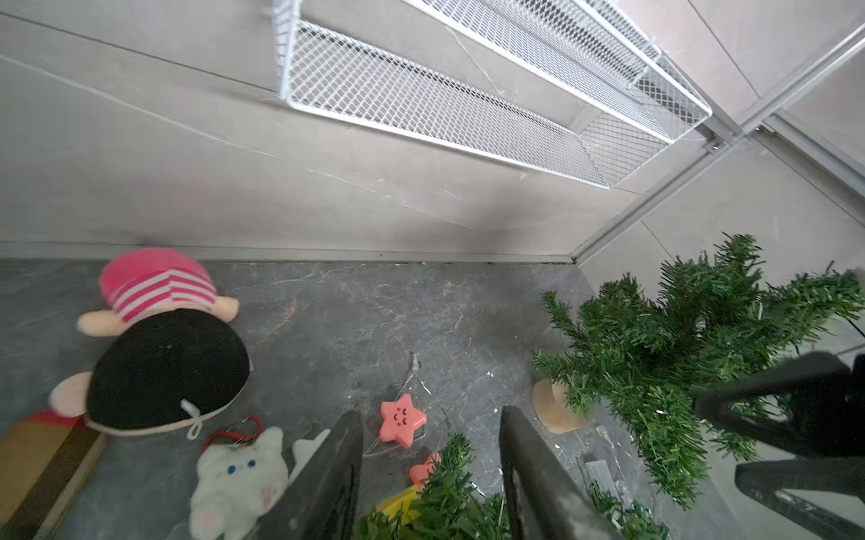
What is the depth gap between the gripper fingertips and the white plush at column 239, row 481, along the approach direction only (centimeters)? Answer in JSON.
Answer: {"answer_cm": 9.2}
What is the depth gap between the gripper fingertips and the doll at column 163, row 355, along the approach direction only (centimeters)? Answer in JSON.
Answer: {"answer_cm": 12.7}
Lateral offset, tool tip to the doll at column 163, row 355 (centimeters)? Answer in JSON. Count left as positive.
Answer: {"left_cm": 22.1}
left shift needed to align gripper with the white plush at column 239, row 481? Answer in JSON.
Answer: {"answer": true}
